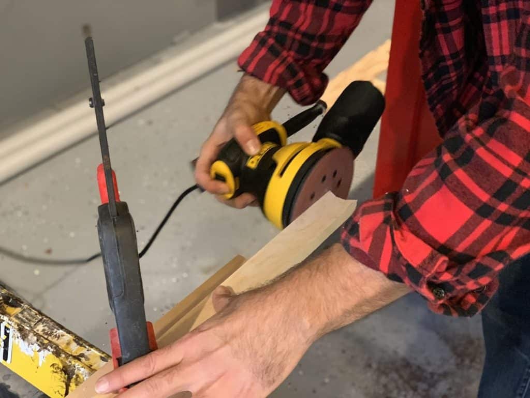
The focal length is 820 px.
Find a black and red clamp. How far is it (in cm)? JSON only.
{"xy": [119, 249], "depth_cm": 81.0}
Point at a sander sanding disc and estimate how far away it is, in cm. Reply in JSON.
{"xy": [325, 180], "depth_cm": 107.9}
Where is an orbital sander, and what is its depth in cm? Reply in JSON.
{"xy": [303, 160], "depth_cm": 104.8}
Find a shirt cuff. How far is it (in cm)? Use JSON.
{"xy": [412, 260], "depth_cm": 84.5}
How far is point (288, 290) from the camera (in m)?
0.91
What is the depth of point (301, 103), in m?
1.18
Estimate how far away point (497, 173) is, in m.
0.82
